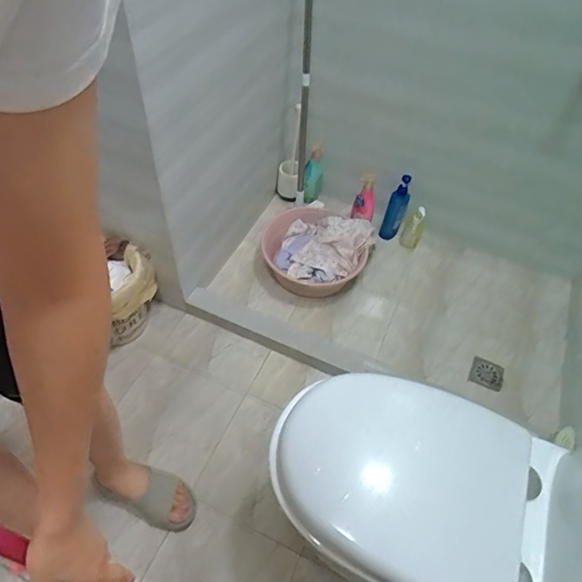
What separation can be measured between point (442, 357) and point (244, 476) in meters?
0.723

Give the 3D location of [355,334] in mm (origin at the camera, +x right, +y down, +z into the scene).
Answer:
(212, 143, 1498)

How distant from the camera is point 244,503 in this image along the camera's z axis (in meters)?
1.158

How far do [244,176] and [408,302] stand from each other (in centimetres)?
72.5

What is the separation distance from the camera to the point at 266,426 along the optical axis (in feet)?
4.112

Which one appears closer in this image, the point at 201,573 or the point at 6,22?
the point at 6,22

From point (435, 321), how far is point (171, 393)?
896mm

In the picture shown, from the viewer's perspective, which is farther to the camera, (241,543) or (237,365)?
(237,365)

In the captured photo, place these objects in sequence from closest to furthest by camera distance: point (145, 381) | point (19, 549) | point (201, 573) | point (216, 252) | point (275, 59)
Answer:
point (19, 549) → point (201, 573) → point (145, 381) → point (275, 59) → point (216, 252)

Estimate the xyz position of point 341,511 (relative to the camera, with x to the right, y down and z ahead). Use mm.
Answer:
(82, 360, 747)

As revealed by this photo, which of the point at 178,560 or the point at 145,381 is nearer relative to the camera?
the point at 178,560

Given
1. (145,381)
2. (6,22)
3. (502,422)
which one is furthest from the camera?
(145,381)

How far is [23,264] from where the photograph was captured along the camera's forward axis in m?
0.306

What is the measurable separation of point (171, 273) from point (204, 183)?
316 mm

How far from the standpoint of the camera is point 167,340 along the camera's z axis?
4.557 feet

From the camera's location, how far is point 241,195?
1.640 metres

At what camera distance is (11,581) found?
1.015 metres

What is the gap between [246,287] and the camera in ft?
5.208

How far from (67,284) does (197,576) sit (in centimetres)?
94.9

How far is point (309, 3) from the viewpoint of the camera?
1318mm

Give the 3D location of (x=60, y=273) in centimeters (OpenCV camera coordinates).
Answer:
(-15.4, -1.2, 30.6)

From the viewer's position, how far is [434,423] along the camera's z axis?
32.52 inches

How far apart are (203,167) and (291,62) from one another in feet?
1.436
